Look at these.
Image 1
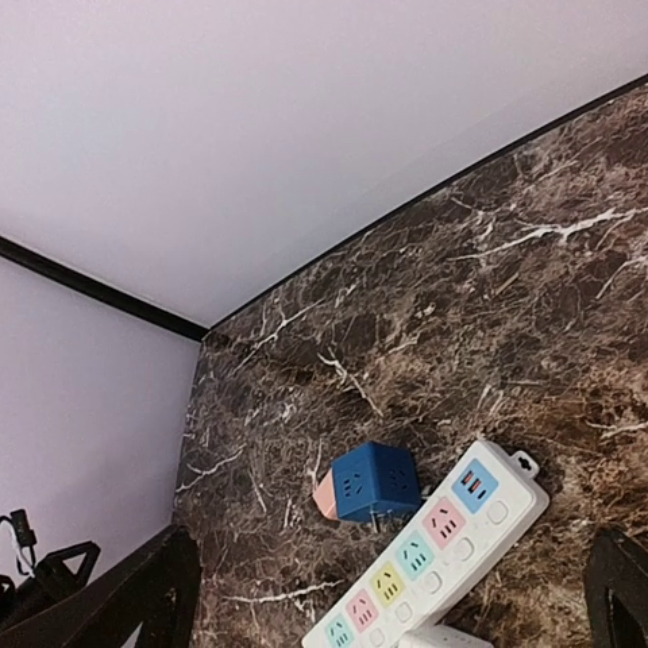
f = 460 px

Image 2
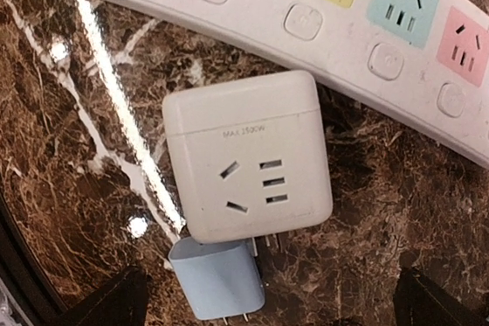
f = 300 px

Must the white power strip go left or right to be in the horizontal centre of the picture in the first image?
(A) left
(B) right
(A) left
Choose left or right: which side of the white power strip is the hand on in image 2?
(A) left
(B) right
(A) left
